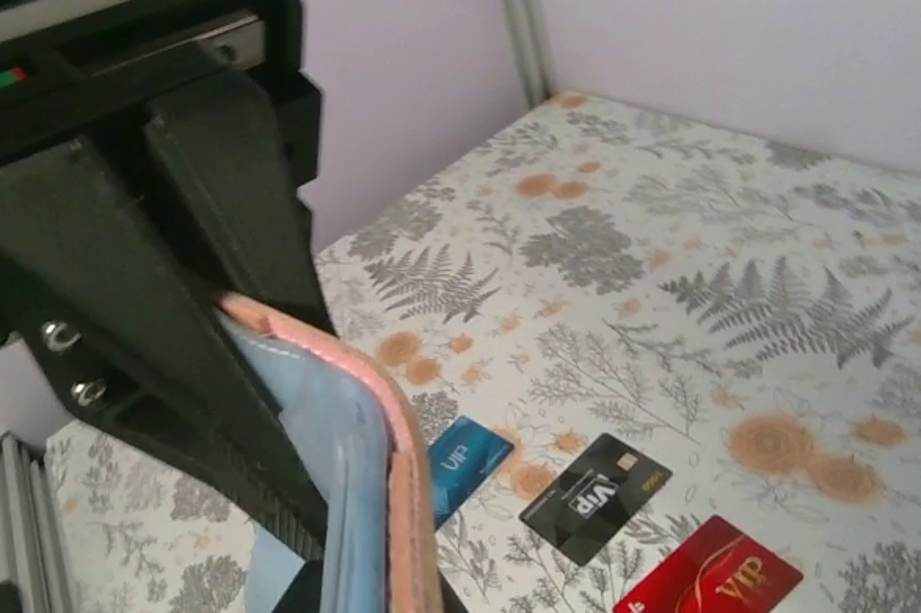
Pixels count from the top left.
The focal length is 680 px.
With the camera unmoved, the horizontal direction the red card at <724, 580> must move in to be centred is left.
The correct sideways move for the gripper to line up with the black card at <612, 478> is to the right.
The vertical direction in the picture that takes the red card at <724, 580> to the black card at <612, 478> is up.
